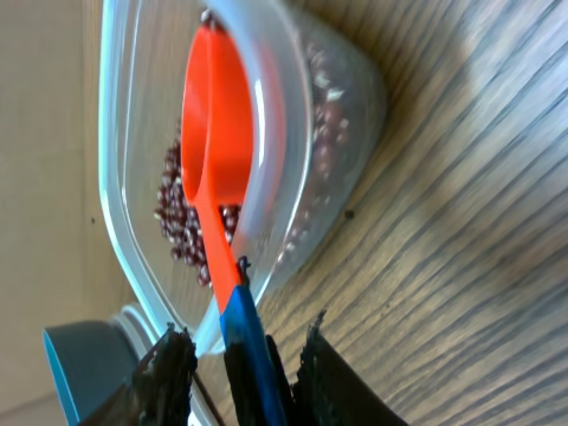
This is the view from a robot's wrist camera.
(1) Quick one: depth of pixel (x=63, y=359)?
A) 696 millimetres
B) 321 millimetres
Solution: B
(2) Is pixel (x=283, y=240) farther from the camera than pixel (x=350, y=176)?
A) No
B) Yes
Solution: A
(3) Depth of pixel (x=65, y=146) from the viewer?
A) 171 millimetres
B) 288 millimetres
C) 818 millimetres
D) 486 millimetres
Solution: D
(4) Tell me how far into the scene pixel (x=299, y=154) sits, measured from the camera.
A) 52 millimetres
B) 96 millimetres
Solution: B
